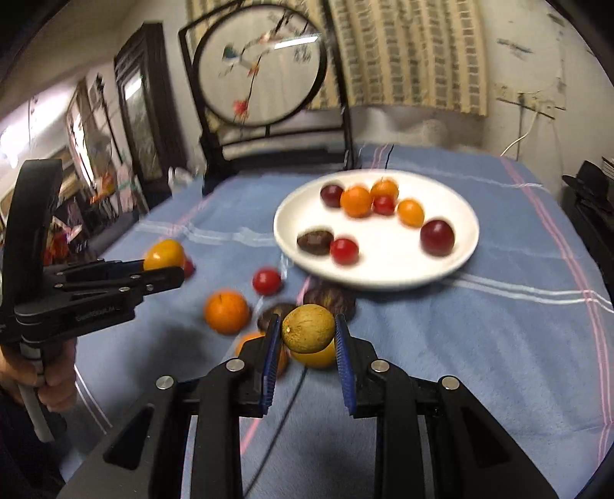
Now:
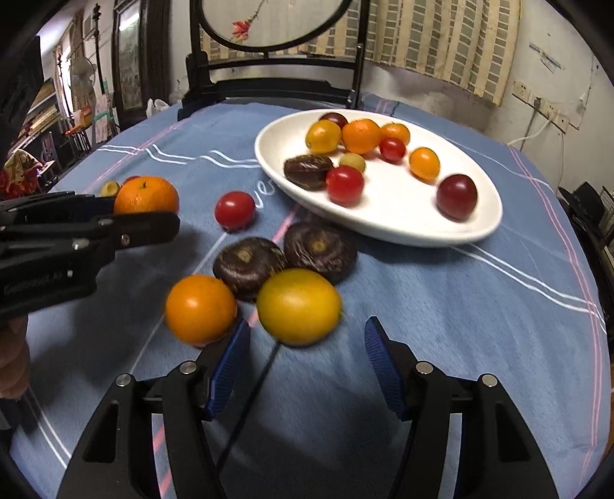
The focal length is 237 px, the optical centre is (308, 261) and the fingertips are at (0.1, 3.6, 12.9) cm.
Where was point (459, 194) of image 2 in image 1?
[437, 236]
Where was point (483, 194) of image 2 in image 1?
[464, 226]
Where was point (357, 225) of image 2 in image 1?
[351, 283]
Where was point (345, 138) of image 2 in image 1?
[343, 205]
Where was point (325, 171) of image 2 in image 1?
[329, 241]
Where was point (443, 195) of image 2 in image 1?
[425, 239]
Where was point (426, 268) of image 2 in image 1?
[413, 302]
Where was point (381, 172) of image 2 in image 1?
[375, 229]
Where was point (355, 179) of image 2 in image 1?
[349, 247]
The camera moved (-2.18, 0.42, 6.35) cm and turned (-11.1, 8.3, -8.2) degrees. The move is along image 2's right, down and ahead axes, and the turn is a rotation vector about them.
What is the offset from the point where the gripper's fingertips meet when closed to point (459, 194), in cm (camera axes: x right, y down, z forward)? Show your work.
In image 1: (437, 236)
Lens distortion: too large to triangulate
Estimated depth ≈ 16.3 cm
Right of the camera ≈ 12.6 cm
Down from the camera ≈ -5.6 cm
From the fingertips = (right, down, depth) − fingertips = (12.6, -5.6, 16.3) − (0.1, 3.6, 12.9) = (12.5, -9.2, 3.4) cm
If I closed now, would that point be between the fingertips? no
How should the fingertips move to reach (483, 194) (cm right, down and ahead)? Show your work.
In image 1: (464, 226)
Lens distortion: too large to triangulate
Estimated depth ≈ 19.3 cm
Right of the camera ≈ 18.6 cm
Down from the camera ≈ -7.1 cm
From the fingertips = (right, down, depth) − fingertips = (18.6, -7.1, 19.3) − (0.1, 3.6, 12.9) = (18.5, -10.7, 6.4) cm
If I closed now, would that point be between the fingertips? no
